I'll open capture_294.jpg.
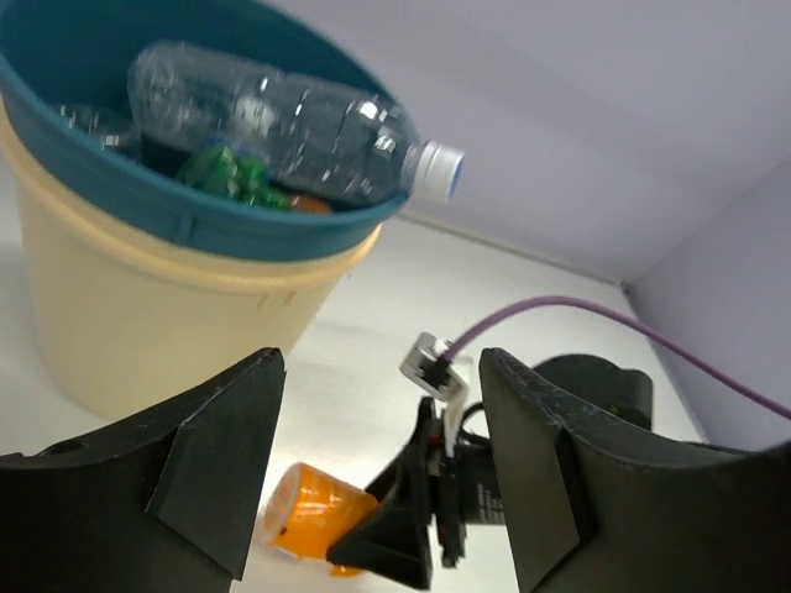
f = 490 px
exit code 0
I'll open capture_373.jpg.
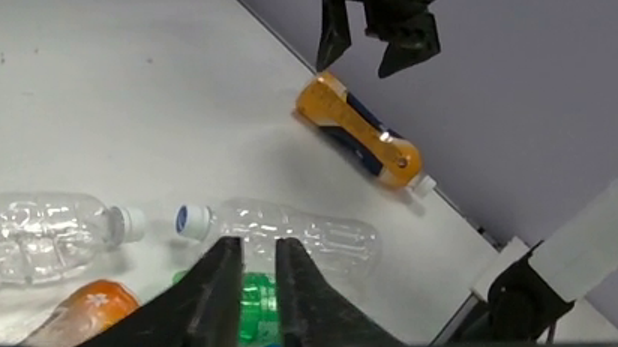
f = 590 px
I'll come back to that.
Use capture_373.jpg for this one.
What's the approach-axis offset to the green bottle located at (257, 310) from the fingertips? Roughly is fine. The along-axis distance from the fingertips to the green bottle located at (257, 310) works out to 5 inches.
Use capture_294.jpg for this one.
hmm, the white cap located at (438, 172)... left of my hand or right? To center on the white cap located at (438, 172), the arm must translate right.
